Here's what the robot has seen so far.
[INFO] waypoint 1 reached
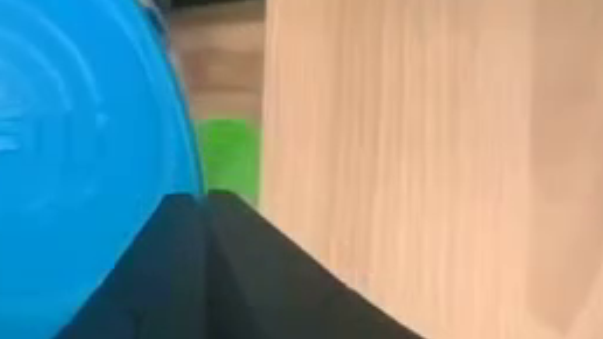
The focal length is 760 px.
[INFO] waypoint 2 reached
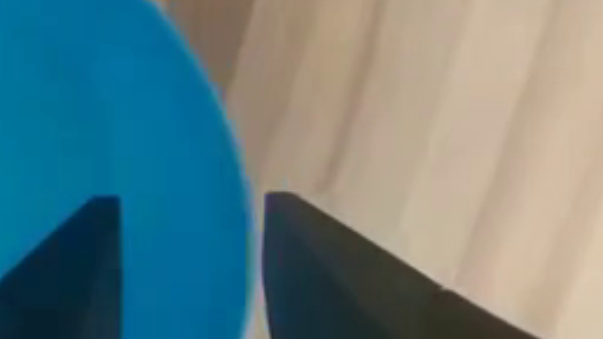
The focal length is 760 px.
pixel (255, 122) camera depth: 161 mm
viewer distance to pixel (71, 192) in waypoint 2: 148 mm
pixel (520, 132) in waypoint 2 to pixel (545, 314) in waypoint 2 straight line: 46 mm
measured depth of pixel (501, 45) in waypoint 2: 173 mm
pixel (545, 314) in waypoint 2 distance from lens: 198 mm
